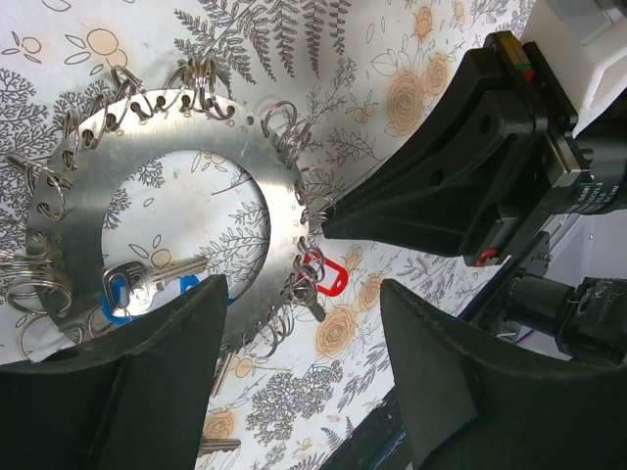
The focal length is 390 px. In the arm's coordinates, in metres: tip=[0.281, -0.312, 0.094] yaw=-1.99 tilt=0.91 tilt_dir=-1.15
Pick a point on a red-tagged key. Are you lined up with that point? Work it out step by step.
Red-tagged key: pixel (331, 286)
Going straight down, the gripper lands at: (212, 246)
Gap right in the image ≈ 0.087 m
Gap up in the image ≈ -0.043 m
Image right, in the arm's axes = (cos(yaw), sin(yaw)) = (cos(-1.99), sin(-1.99)) = (-0.407, -0.913)
Image up, in the arm's axes = (-sin(yaw), cos(yaw)) = (0.913, -0.407)
Move = gap right × image right + gap up × image up = 0.087 × (-0.407, -0.913) + (-0.043) × (0.913, -0.407) = (-0.075, -0.062) m
Goal = tip + move = (0.281, -0.312) + (-0.075, -0.062) = (0.206, -0.374) m
Length of the move = √((-0.075)² + (-0.062)²) = 0.097 m
Lined up (within 0.02 m)? 0.097 ≥ 0.02, so no
